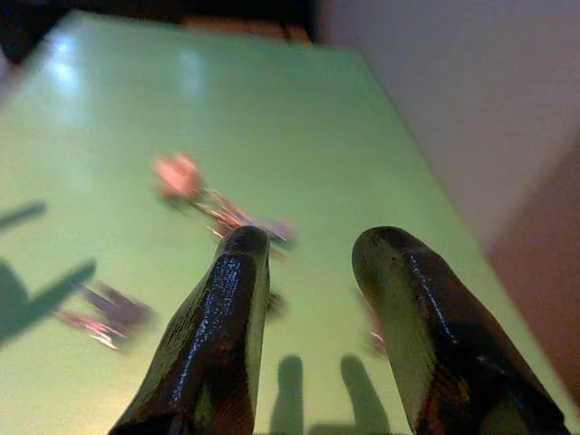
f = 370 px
farther of the spot at (307,174) and the spot at (566,35): the spot at (307,174)
farther of the spot at (530,90) and the spot at (382,297): the spot at (530,90)
farther of the spot at (366,233) and the spot at (119,245): the spot at (119,245)
range to the spot at (290,21): 38.1 inches
the spot at (119,245) / the spot at (530,90) distance: 13.3 inches
